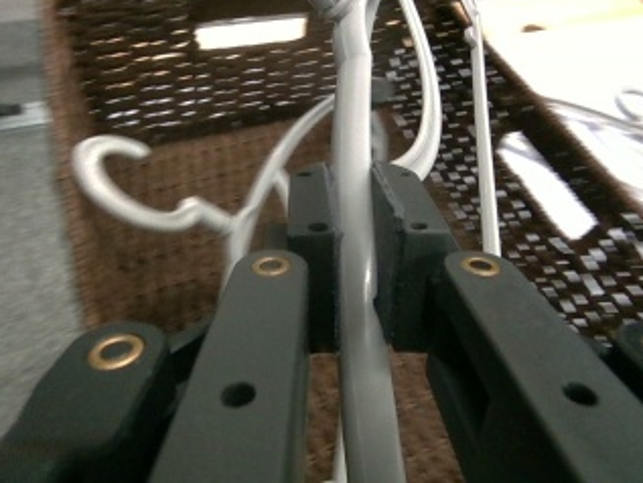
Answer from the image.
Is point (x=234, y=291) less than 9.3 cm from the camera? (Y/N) Y
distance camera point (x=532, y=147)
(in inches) ~10.7 in
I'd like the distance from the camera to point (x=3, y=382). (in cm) ~81.4 cm
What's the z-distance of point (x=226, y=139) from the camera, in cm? ~35.1 cm
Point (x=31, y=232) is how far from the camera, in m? ~0.986 m
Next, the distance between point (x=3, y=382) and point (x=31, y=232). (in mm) ~337 mm
